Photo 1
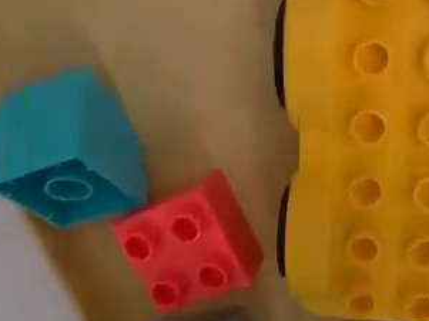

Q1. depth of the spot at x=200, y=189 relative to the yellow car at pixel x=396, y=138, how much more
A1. 2.5 centimeters

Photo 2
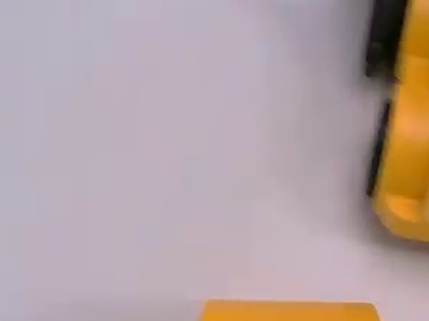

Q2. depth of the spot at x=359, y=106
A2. 17.2 centimeters

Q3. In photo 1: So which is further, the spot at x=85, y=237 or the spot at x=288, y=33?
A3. the spot at x=85, y=237

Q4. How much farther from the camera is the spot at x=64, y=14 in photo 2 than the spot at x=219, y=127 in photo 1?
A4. 3.7 centimeters

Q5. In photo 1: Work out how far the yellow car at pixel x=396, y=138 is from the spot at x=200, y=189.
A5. 5.6 centimeters

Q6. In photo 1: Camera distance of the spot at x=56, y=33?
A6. 17.7 centimeters

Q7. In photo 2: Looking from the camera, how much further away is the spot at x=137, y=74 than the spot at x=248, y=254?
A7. 4.0 centimeters

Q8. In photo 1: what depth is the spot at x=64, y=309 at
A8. 21.0 centimeters

